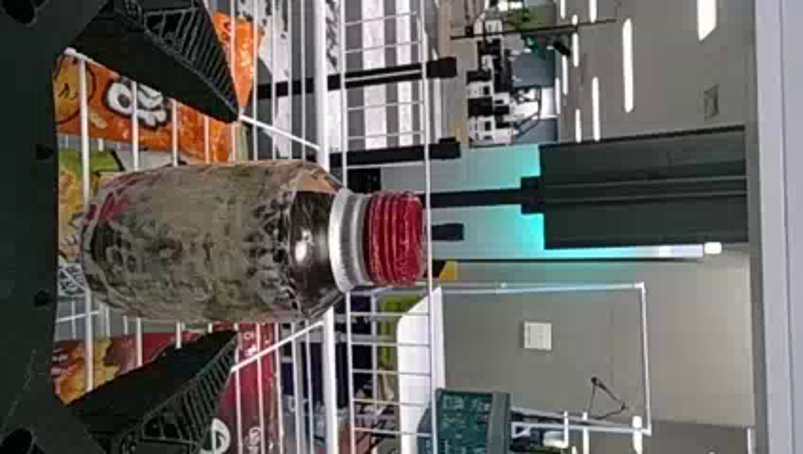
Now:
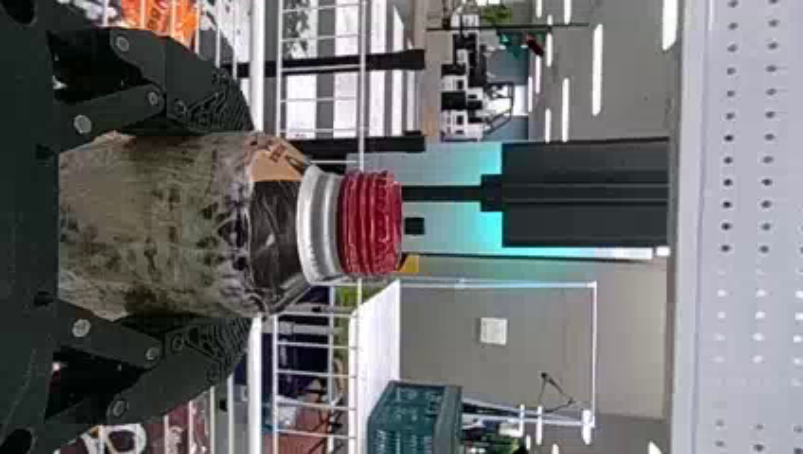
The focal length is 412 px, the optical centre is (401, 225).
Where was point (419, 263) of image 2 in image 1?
[458, 270]
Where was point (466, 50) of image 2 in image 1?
[491, 55]
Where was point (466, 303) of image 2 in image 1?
[509, 308]
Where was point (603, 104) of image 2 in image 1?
[635, 101]
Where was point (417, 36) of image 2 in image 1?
[442, 45]
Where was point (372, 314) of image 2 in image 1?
[416, 322]
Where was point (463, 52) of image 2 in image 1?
[487, 57]
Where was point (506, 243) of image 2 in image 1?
[549, 245]
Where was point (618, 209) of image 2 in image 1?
[665, 205]
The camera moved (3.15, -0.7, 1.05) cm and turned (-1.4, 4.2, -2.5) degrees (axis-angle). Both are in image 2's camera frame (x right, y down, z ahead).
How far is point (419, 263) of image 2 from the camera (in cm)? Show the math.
Same point in image 1: (458, 270)
Lens distortion: small
Without the rotation = (458, 270) rotated by (1.4, -4.2, 2.5) degrees = (426, 261)
Parallax in x = 426 - 419 = 7 px, too small to triangulate
Depth by eye: about 207.6 cm
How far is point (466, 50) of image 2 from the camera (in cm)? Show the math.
Same point in image 1: (491, 55)
Lens distortion: small
Without the rotation = (491, 55) rotated by (1.4, -4.2, 2.5) degrees = (468, 49)
Parallax in x = 468 - 466 = 2 px, too small to triangulate
Depth by eye: about 898.1 cm
